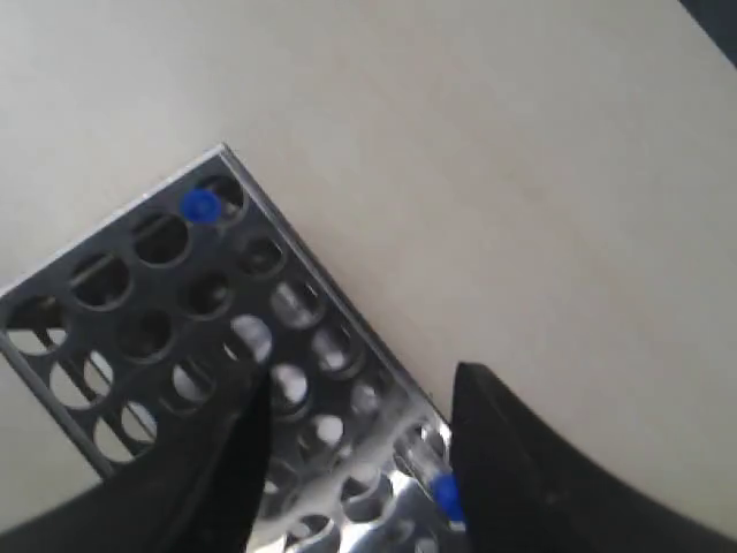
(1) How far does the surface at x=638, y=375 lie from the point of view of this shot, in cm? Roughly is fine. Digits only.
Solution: 33
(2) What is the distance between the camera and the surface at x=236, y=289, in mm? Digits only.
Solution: 216
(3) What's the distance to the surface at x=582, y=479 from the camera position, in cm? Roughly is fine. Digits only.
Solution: 8
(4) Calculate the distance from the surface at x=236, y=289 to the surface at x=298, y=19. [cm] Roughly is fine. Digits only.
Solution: 19
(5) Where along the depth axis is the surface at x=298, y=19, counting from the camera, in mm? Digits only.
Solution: 327
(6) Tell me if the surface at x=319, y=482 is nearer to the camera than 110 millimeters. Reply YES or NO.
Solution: NO
